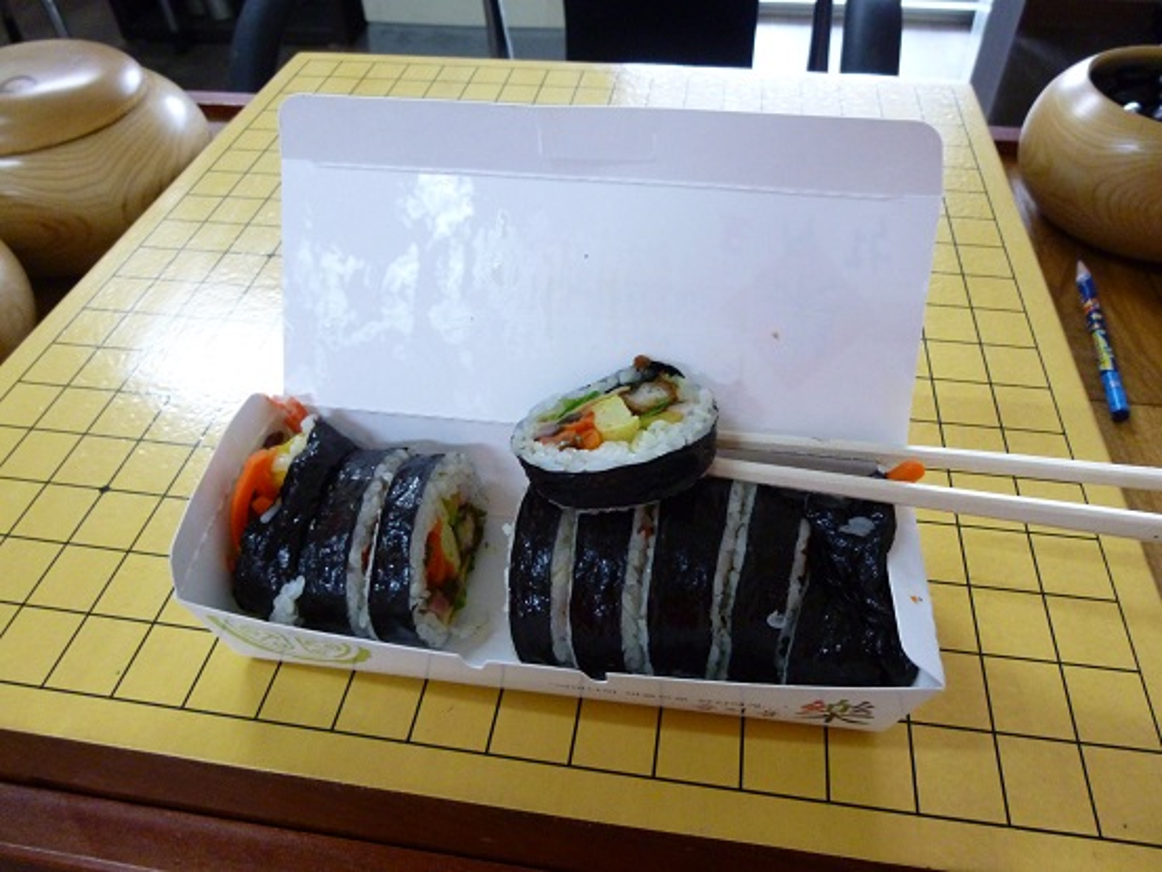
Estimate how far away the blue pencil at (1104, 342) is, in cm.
40.9
